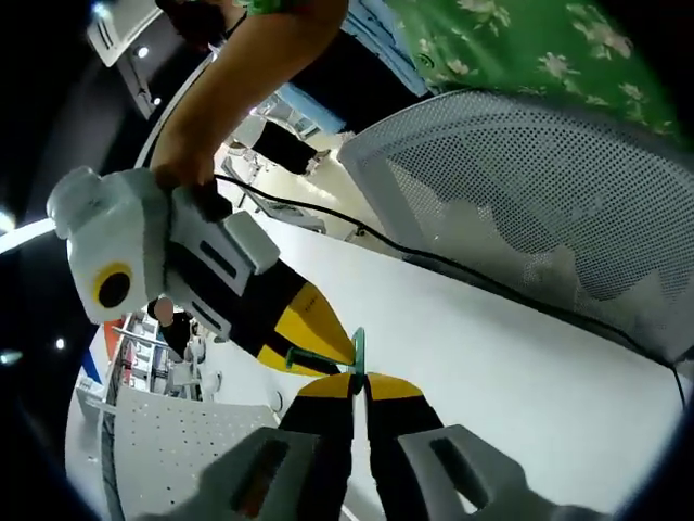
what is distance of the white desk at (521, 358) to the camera Roughly 17.6 cm
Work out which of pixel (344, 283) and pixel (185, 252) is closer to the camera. Pixel (185, 252)
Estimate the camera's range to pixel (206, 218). Roughly 9.1 cm
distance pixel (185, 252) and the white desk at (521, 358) Roughly 29.8 cm
